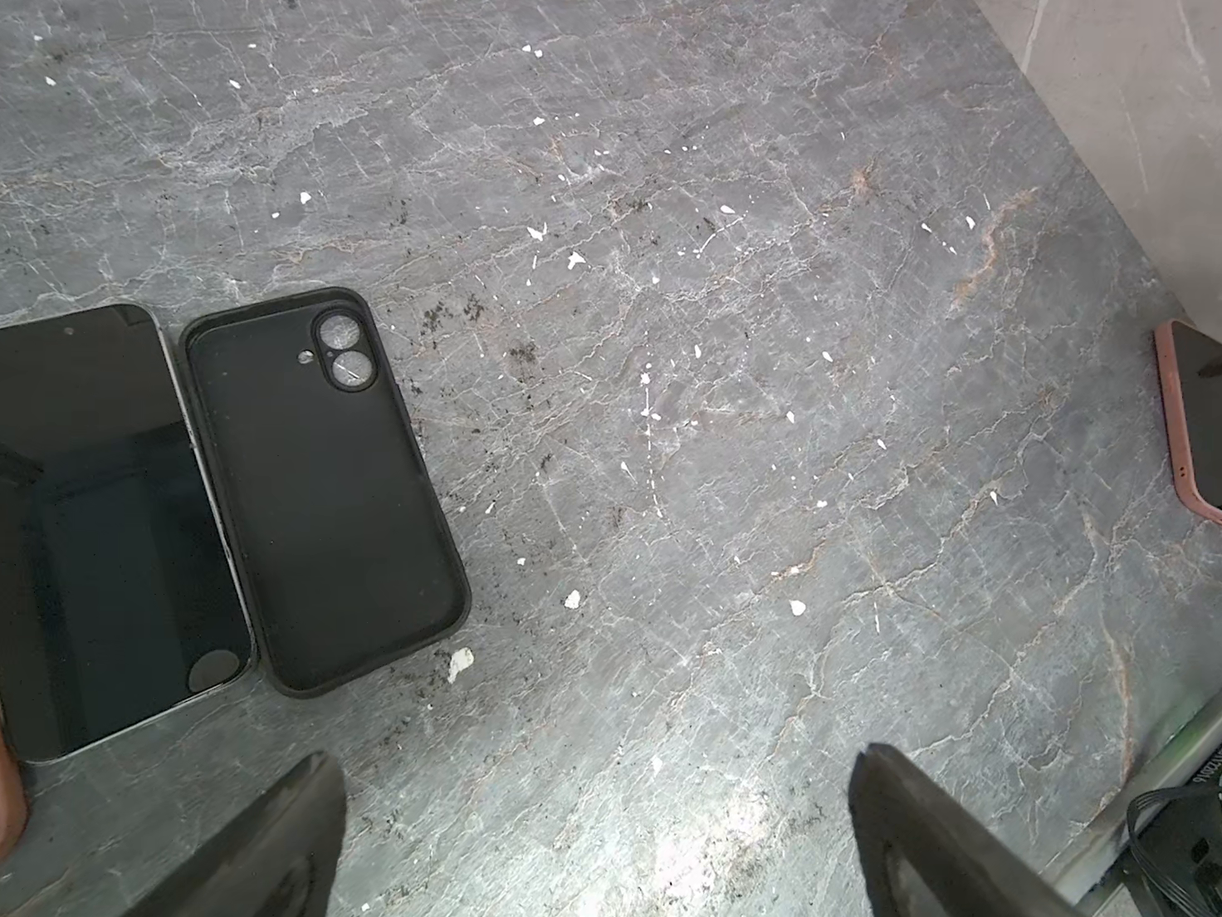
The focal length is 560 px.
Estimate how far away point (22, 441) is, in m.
0.20
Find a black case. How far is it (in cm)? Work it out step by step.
Position in the image: (350, 569)
Endpoints: (273, 301), (377, 666)
Size in pixels = √((377 - 273)² + (666 - 301)²) = 380 px
Actual size ≈ 15.4 cm
Depth = focal length · actual size / size in pixels = 560 · 15.4 / 380 = 22.7 cm
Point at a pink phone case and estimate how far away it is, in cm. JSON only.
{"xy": [1192, 500], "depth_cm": 37.5}
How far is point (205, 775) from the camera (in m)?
0.19
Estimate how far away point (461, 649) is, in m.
0.22
